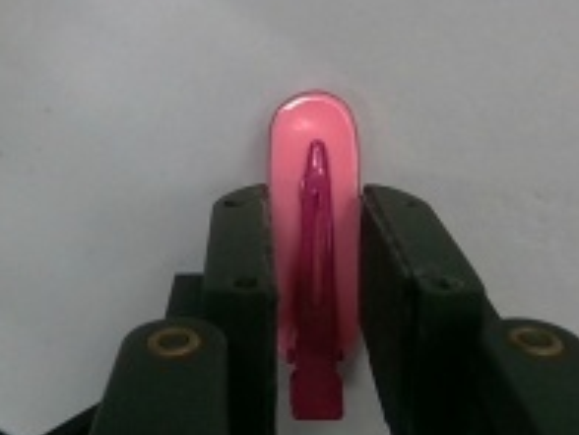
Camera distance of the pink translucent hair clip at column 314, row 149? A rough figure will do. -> 4 in.
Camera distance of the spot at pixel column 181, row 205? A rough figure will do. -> 4 in.
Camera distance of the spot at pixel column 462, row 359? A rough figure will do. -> 3 in.
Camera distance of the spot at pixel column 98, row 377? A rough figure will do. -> 4 in.
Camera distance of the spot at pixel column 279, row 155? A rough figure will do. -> 4 in.
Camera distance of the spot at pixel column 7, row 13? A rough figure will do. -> 4 in.
